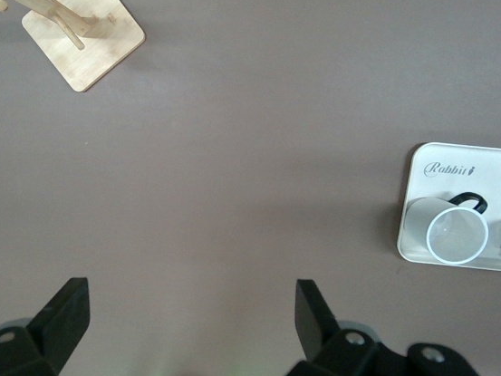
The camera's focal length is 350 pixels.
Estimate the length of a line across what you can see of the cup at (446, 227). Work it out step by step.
Actual span ≈ 10.6 cm
Endpoints: (443, 199), (452, 264)
Span in pixels = sqrt((452 - 443)^2 + (264 - 199)^2) = 66 px
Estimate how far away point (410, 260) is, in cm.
64.0
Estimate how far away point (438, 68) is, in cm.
60.2
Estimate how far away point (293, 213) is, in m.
0.647
